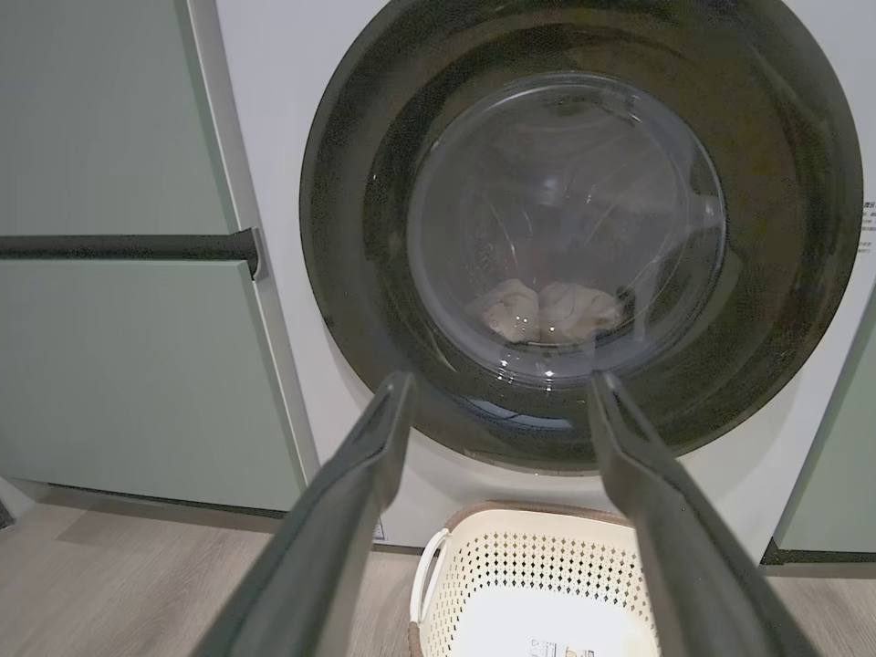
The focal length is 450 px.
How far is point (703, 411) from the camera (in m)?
0.430
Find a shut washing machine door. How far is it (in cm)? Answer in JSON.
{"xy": [580, 247], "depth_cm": 43.1}
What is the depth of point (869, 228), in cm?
36.9
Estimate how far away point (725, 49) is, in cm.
30.6
